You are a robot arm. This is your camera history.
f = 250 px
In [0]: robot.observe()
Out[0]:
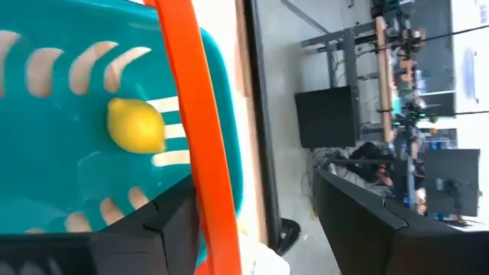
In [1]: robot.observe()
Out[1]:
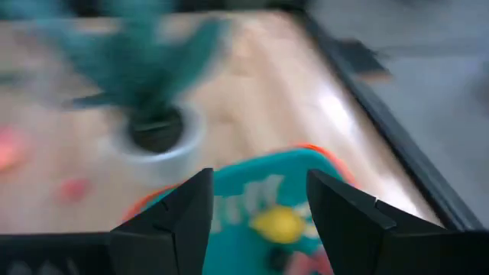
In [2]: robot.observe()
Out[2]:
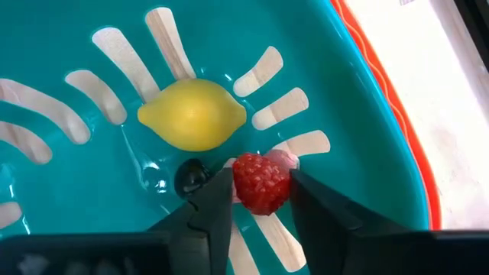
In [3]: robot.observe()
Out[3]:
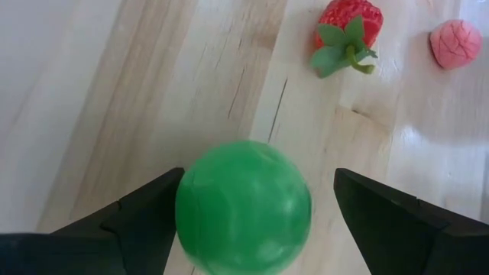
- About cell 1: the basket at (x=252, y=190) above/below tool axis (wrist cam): Down by 10.8 cm
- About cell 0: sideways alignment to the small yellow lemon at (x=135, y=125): Left by 9.3 cm
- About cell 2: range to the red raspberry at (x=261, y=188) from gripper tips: 1.0 cm
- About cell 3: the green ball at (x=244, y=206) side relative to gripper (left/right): Left
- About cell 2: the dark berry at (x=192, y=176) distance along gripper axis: 4.5 cm
